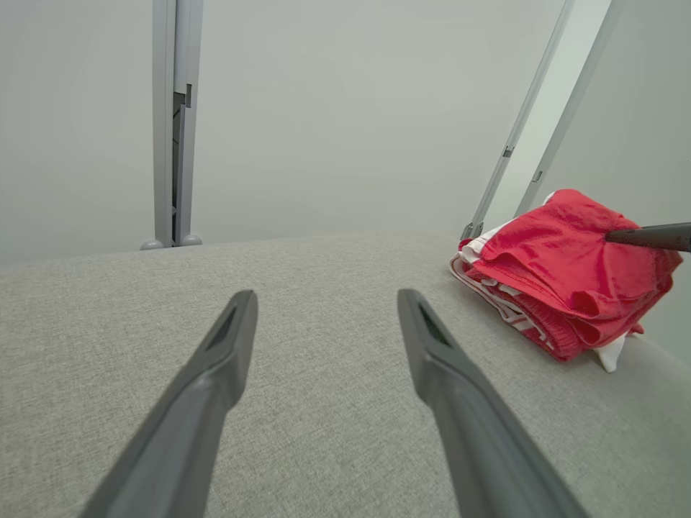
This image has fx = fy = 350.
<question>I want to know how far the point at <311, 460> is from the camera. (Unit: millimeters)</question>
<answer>approximately 178 mm</answer>
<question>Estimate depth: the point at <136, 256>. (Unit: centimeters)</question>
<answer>approximately 33.0 cm</answer>
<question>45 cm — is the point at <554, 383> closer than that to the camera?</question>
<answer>yes</answer>
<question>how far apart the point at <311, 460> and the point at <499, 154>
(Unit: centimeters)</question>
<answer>approximately 124.1 cm</answer>
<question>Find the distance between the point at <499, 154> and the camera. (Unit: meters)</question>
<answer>approximately 1.203 m</answer>
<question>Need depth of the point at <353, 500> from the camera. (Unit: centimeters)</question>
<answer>approximately 16.6 cm</answer>
